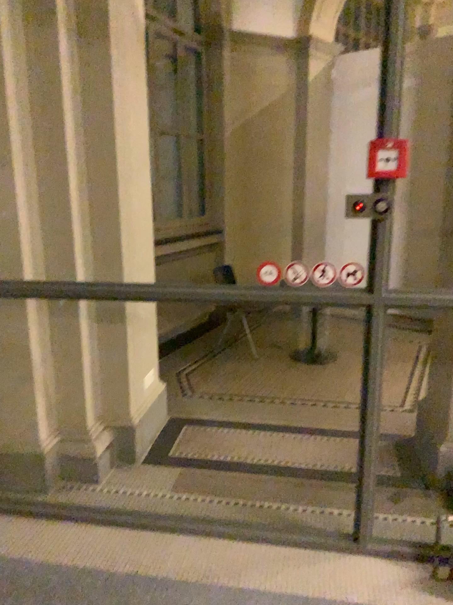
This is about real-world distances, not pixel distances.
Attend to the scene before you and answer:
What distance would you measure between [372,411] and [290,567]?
743 millimetres

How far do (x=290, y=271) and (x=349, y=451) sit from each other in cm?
142

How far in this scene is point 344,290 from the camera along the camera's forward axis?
6.48 ft

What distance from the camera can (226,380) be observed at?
13.2 feet

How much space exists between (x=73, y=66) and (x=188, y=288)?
4.38 ft

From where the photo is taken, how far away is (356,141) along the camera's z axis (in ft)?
6.11

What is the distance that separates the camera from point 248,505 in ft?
8.34

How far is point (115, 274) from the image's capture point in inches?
111

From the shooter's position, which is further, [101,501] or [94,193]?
[94,193]

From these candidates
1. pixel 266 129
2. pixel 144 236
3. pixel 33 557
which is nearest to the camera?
pixel 266 129

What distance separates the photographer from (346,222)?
195 centimetres

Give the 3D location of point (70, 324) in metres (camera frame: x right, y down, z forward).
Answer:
(-0.85, 0.15, 2.74)

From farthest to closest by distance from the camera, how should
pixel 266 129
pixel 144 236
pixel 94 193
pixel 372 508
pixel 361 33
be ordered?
1. pixel 144 236
2. pixel 94 193
3. pixel 372 508
4. pixel 266 129
5. pixel 361 33

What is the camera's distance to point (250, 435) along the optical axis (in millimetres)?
3203

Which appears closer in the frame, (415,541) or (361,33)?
(361,33)

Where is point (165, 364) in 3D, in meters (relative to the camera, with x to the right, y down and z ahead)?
(-0.55, 0.62, 4.59)

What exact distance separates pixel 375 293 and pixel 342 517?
1.21 metres

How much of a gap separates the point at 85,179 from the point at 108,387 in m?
1.17

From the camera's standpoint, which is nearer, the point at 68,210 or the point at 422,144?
the point at 422,144

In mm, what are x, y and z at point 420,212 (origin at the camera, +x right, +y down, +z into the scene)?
(736, -314, 1894)

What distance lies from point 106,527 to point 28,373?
2.86 ft

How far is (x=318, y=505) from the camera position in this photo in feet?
8.32

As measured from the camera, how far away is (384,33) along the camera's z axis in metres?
1.76
